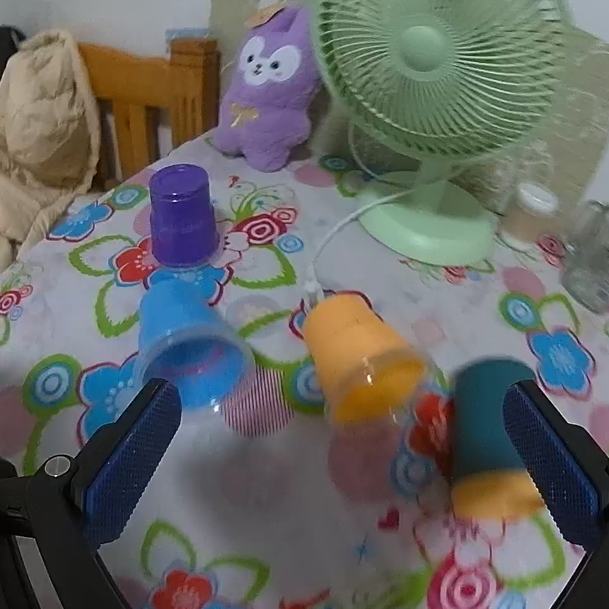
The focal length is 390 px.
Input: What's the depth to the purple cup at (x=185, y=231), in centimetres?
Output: It's roughly 31.2 cm from the lens.
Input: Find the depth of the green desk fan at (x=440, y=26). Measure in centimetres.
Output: Around 22.8 cm.
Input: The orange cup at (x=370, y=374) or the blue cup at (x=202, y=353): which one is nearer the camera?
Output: The orange cup sits closer.
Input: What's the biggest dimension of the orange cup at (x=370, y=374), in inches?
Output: It measures roughly 3.7 in.
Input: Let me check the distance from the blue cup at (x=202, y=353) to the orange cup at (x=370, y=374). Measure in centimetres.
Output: roughly 12.6 cm
